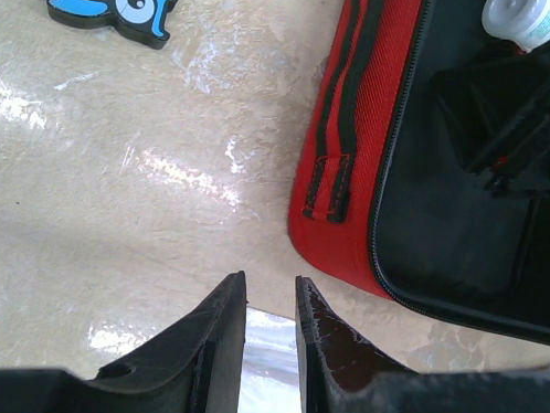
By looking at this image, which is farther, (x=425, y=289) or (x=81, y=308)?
(x=425, y=289)

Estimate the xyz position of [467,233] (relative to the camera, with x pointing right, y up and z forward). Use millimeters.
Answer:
(149, -21, 325)

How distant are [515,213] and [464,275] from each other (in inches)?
2.88

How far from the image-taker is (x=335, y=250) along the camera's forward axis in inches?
8.71

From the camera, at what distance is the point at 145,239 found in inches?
9.16

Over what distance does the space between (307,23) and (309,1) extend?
14mm

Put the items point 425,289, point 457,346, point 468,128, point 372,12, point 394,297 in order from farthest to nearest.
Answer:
1. point 457,346
2. point 425,289
3. point 468,128
4. point 372,12
5. point 394,297

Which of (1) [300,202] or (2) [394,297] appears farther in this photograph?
(1) [300,202]

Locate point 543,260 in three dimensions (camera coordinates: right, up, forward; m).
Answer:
(0.214, -0.043, 0.330)

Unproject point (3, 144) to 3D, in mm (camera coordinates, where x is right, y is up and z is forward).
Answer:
(-126, 29, 205)

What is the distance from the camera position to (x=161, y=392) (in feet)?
0.18

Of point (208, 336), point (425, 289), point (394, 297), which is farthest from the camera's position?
point (425, 289)

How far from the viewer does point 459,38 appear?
31.1 cm

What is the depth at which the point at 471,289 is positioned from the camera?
330mm

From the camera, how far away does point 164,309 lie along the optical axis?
0.24 metres

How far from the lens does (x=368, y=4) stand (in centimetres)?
21.9

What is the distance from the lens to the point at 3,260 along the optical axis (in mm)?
207

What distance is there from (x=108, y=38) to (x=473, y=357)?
0.34 m

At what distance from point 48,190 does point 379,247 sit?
20.2 cm

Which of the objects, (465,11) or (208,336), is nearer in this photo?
(208,336)

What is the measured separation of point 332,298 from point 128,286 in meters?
0.13

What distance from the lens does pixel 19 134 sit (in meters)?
0.21

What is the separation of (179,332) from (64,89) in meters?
0.17
